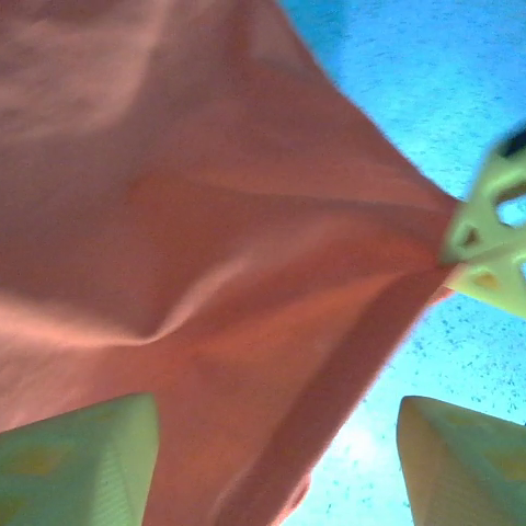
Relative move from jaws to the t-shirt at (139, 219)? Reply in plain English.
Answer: My fingers reach the t-shirt at (139, 219) once I move 2.5 inches left, 0.1 inches up and 4.5 inches forward.
